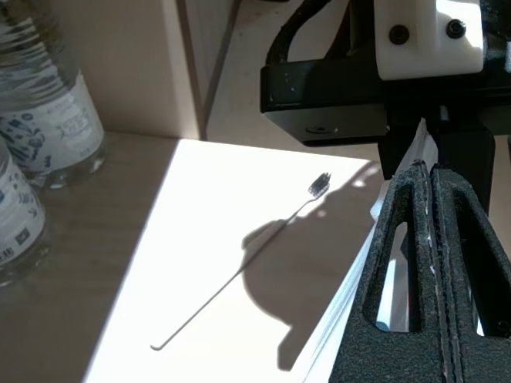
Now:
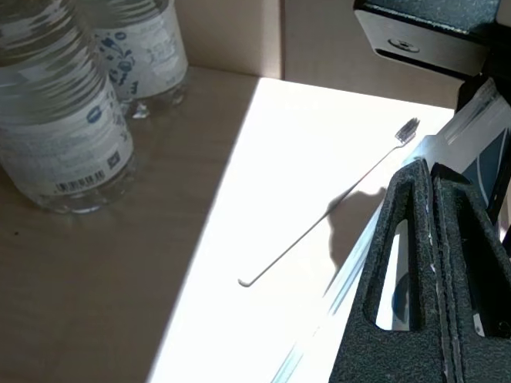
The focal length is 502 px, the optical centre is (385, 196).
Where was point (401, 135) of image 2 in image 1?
[313, 189]
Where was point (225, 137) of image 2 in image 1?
[142, 201]
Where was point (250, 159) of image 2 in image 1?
[167, 222]
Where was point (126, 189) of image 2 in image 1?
[40, 261]
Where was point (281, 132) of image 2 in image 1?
[198, 193]
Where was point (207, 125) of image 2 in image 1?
[125, 191]
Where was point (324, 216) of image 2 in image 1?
[239, 272]
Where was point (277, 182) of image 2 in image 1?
[192, 243]
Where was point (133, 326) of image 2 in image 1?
out of view
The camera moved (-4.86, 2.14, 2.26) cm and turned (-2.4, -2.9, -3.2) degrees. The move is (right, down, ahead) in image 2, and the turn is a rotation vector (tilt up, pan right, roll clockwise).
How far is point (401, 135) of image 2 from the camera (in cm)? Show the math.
Match in image 1: (313, 189)
Lens distortion: small
With the camera's turn undone = (313, 189) rotated by (2.4, 2.9, 3.2) degrees = (340, 165)
Parallax in x = 340 - 401 = -61 px
Pixels from centre = 340 - 385 = -45 px
Depth = (focal length * move right - pixels from centre * move ahead) / parallax = (502 * (-4.86) - (-45) * 2.26) / (-61) = (-2439.72 - (-101.7)) / (-61) = -2338.02 / (-61) = 38.3 cm
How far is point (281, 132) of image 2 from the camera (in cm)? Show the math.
Match in image 1: (198, 193)
Lens distortion: small
With the camera's turn undone = (198, 193) rotated by (2.4, 2.9, 3.2) degrees = (227, 163)
Parallax in x = 227 - 281 = -54 px
Pixels from centre = 227 - 385 = -158 px
Depth = (focal length * move right - pixels from centre * move ahead) / parallax = (502 * (-4.86) - (-158) * 2.26) / (-54) = (-2439.72 - (-357.08)) / (-54) = -2082.64 / (-54) = 38.6 cm
